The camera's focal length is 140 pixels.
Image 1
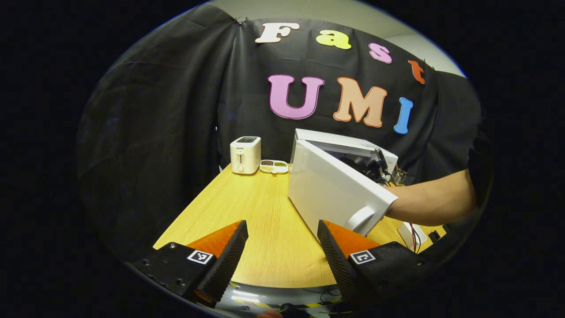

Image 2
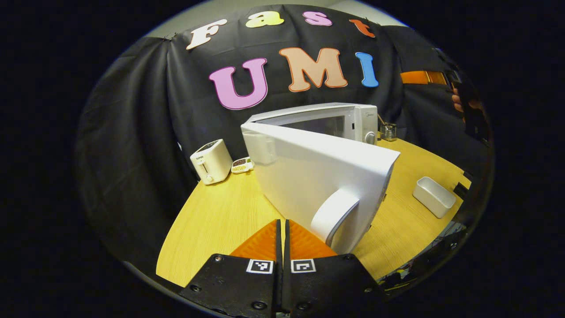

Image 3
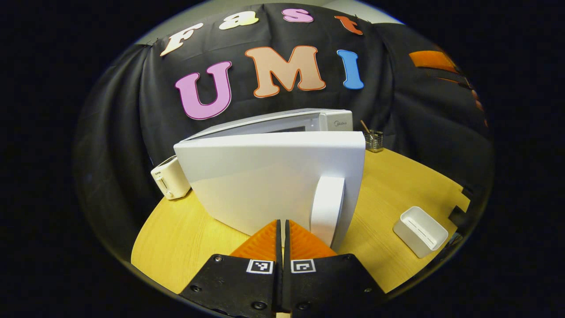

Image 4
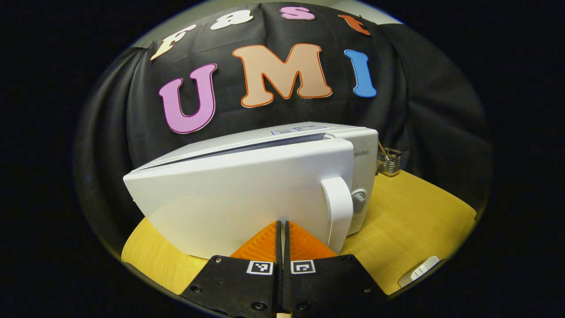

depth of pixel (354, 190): 0.183 meters
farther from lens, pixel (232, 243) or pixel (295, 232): Pixel (232, 243)
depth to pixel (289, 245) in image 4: 0.092 meters
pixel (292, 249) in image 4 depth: 0.088 meters
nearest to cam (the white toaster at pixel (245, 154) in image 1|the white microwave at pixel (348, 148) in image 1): The white microwave
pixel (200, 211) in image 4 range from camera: 0.124 meters
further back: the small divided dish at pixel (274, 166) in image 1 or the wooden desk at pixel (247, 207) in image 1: The small divided dish
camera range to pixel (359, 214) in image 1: 0.176 meters
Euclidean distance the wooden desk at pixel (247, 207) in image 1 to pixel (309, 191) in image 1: 0.211 meters
